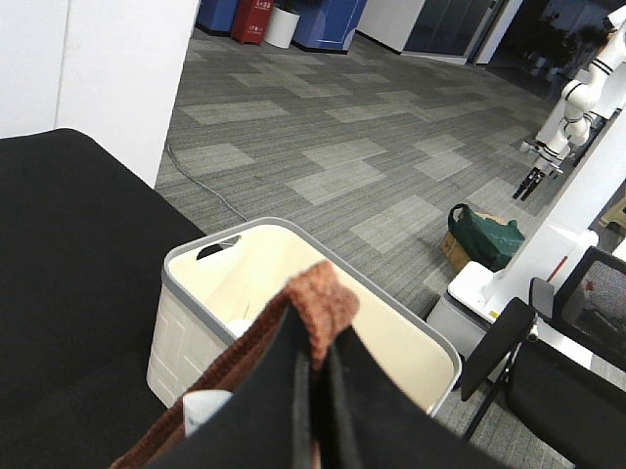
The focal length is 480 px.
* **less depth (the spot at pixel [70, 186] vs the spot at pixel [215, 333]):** spot at pixel [215, 333]
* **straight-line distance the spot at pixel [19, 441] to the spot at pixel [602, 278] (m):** 1.50
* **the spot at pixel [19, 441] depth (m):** 0.56
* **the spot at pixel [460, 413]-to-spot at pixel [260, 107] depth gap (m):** 1.88
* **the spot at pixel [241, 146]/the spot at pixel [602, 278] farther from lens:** spot at pixel [241, 146]
